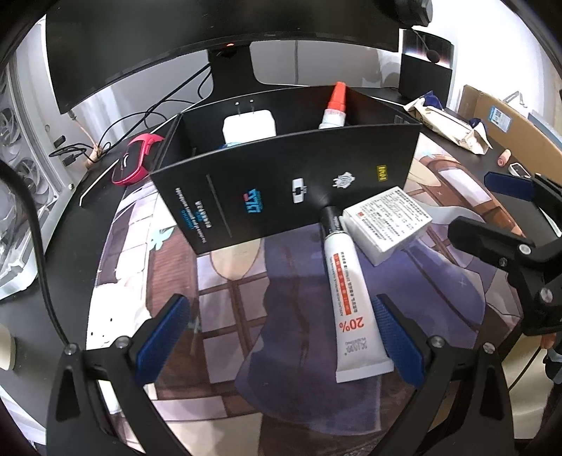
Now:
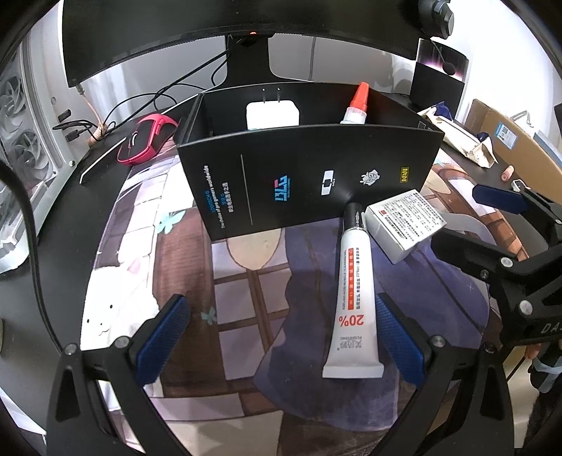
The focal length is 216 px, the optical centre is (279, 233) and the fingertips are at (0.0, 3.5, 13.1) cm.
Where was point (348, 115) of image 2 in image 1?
[326, 117]
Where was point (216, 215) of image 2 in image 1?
[196, 231]
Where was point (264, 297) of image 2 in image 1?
[243, 306]
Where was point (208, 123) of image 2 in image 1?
[188, 142]
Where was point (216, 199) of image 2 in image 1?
[193, 217]
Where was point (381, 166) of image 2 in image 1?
[355, 167]
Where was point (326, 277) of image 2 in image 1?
[303, 283]
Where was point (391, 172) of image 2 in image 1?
[366, 172]
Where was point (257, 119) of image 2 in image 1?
[233, 133]
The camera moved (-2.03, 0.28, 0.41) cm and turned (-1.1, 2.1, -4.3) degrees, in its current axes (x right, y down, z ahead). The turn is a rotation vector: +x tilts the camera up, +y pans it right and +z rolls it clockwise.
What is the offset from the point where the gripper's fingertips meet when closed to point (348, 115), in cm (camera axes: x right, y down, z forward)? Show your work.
In image 1: (326, 117)
Lens distortion: too large to triangulate
Depth ≈ 18.5 cm
Right of the camera ≈ 6.9 cm
Down from the camera ≈ -11.9 cm
Offset = (right, down, depth) - fingertips = (6.9, -11.9, 18.5) - (0.0, 3.5, 13.1) = (6.9, -15.4, 5.4) cm
Is that point where the fingertips would close? no
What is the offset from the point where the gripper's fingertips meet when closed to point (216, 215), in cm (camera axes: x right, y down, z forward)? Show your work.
In image 1: (196, 231)
Lens distortion: too large to triangulate
Depth ≈ 12.7 cm
Right of the camera = (x - centre x) * depth / focal length = (216 - 279) * 12.7 / 216 = -3.7 cm
Down from the camera = (y - centre y) * depth / focal length = (215 - 233) * 12.7 / 216 = -1.1 cm
Offset = (right, down, depth) - fingertips = (-3.7, -1.1, 12.7) - (0.0, 3.5, 13.1) = (-3.7, -4.6, -0.4) cm
Is that point where the fingertips would close? no
